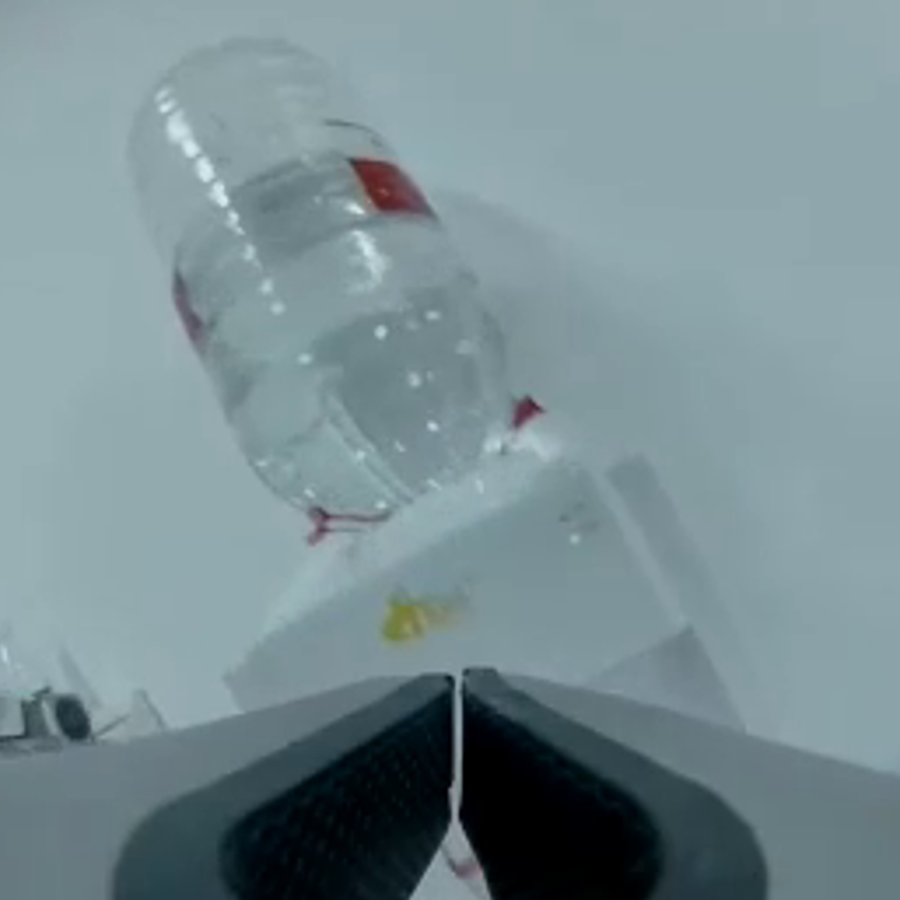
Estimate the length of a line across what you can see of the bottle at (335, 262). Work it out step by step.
True span ≈ 20.4 cm
Endpoints: (190, 335), (431, 215)
Span in the image = √((431 − 190)² + (335 − 215)²) = 269 px
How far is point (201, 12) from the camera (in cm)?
73.0
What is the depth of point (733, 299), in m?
0.58
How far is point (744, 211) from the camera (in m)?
0.59
